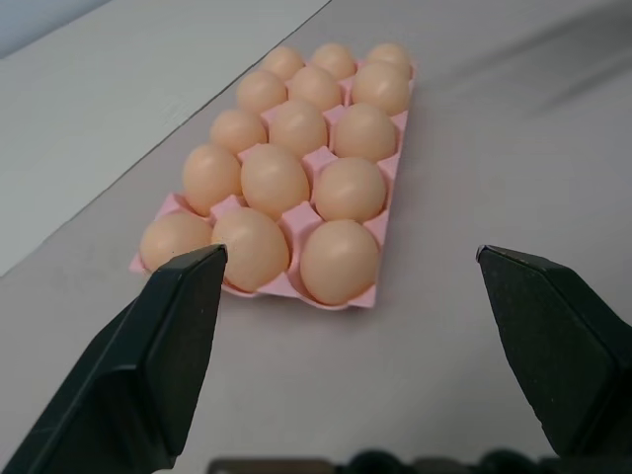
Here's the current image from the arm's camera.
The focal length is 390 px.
1. Report the depth value at the surface at <567, 232>. Report lengths in cm. Leave out the unit.
21.2
2. Is it the case that the surface at <372, 211> is closer to the camera than the surface at <87, 227>? True or false?
True.
3. How much farther than the surface at <199, 358> is the surface at <280, 158> from the camera (cm)? Leave out the unit.
13.6
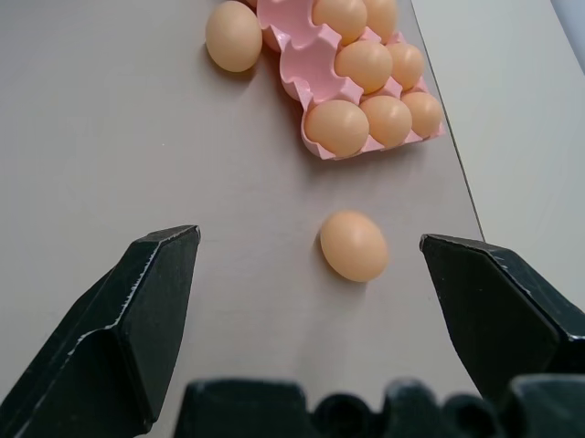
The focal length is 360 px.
4. Report the depth value at the surface at <156, 271>. Report lengths in cm. Leave out the unit.
6.9
5. Is it the case that the surface at <391, 123> is closer to the camera than the surface at <154, 391>? True or false?
False.
6. How much farther than the surface at <139, 359> is the surface at <453, 187> from the camera (cm)? Leave out the unit.
25.7
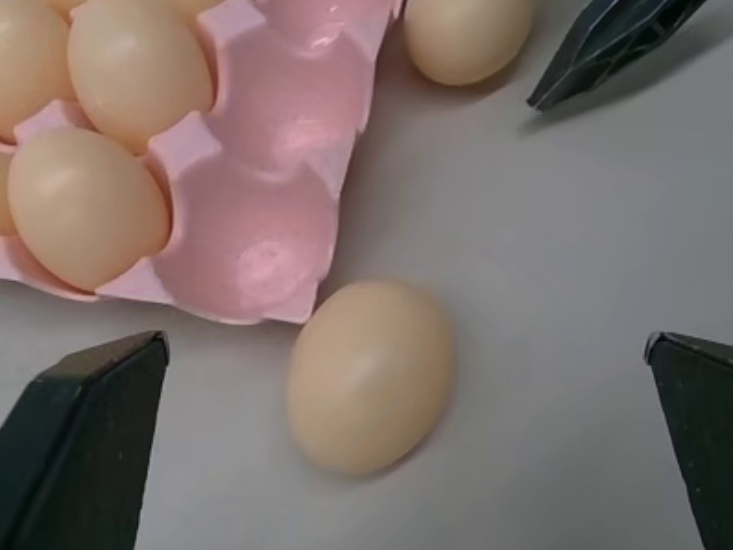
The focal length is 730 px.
7. Report the depth value at the surface at <318, 506>. Report lengths in cm. Leave out the unit.
17.1
8. Is it the case that the surface at <460, 11> is closer to the camera than the surface at <36, 490>? True or false?
False.
9. How much farther than the surface at <656, 2> is the surface at <715, 43> from the camera (cm)? Leave out the unit.
3.2
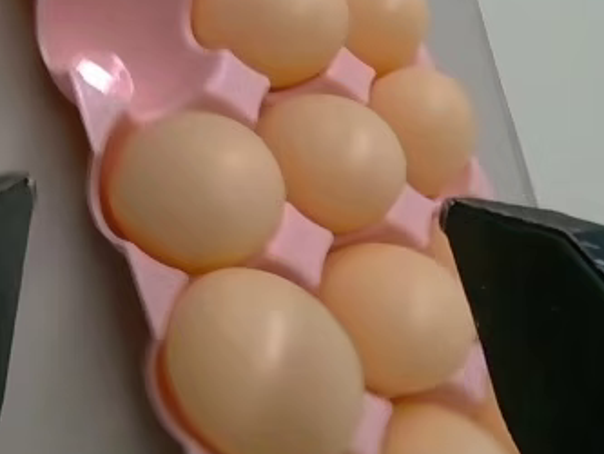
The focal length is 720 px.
10. Report the depth value at the surface at <472, 82>. Report lengths in cm. Leave out the unit.
32.2
11. Is it the case that the surface at <276, 95> is closer to the camera than the surface at <318, 434>? True or false?
False.
12. How much farther than the surface at <421, 148> is the surface at <554, 158> from the camera (cm)? Leave out the unit.
12.1
